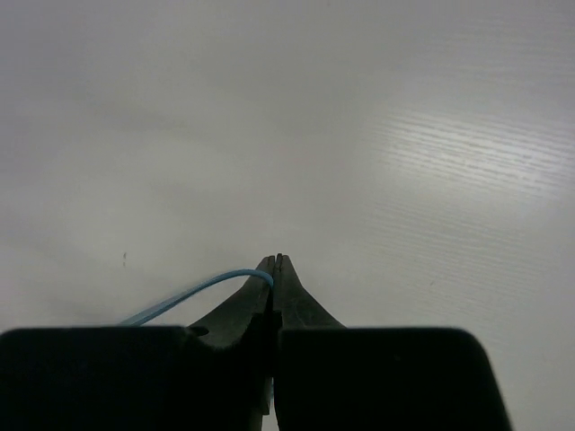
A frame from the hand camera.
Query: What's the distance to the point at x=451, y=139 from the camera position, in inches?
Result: Estimated at 9.4 inches.
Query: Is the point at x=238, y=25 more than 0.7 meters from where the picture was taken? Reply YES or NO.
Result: NO
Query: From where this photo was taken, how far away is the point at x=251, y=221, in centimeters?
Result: Somewhere near 27.2 centimeters.
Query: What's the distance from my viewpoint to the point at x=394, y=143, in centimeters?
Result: The depth is 24.7 centimeters.
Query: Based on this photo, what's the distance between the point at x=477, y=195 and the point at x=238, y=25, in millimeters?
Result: Estimated: 218 millimeters.
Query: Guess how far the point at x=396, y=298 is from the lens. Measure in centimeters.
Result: It's 24.6 centimeters away.
